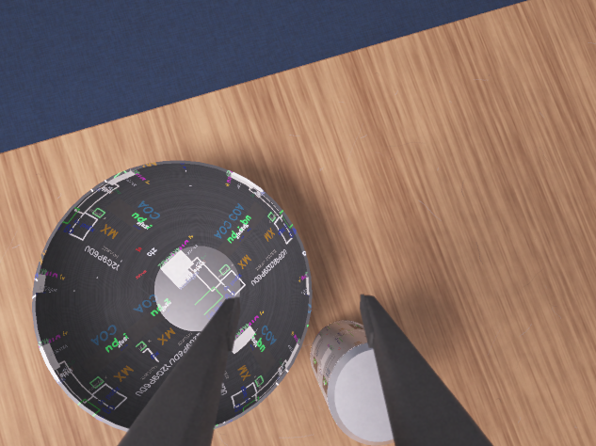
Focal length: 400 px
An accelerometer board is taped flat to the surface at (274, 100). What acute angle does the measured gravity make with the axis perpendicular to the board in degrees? 0 degrees
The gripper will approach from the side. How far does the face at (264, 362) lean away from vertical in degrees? 29 degrees
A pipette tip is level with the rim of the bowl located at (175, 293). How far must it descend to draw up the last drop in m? 0.087m
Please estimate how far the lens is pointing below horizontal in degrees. 82 degrees
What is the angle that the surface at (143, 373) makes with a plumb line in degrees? 38 degrees
